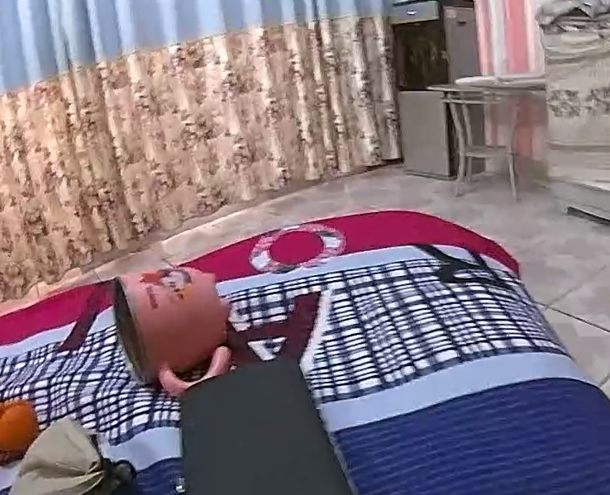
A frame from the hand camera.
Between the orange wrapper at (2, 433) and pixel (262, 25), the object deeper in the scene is pixel (262, 25).
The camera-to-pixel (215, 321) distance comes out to 0.35 m.
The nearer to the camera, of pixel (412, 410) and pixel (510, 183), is pixel (412, 410).
